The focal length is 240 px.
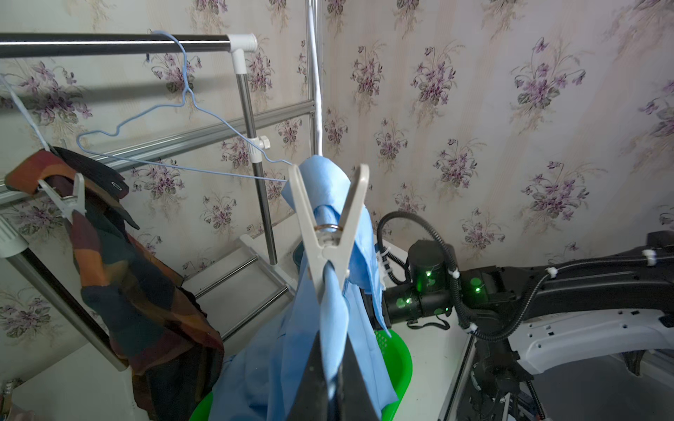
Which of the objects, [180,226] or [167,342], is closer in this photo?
[167,342]

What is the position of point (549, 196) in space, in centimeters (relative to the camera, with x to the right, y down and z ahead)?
(53.0, -2.5, 57.8)

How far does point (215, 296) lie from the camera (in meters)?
0.673

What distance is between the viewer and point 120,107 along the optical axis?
509 mm

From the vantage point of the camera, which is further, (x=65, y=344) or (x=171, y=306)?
(x=65, y=344)

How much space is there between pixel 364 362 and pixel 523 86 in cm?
66.7

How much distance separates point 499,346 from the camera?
442 mm

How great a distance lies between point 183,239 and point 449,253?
700 mm

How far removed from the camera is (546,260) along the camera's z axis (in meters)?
0.638

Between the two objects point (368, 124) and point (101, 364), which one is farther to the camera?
point (368, 124)

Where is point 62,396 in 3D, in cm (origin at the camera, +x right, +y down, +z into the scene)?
(-55.5, 36.4, 48.4)

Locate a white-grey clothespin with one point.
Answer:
(330, 233)

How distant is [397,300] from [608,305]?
27.2 centimetres

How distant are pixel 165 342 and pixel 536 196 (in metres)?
0.807

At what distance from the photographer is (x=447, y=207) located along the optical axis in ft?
2.480

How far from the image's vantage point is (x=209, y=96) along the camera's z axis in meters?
0.636

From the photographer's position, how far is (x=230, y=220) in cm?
80.7

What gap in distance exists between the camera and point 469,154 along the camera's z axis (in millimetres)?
656
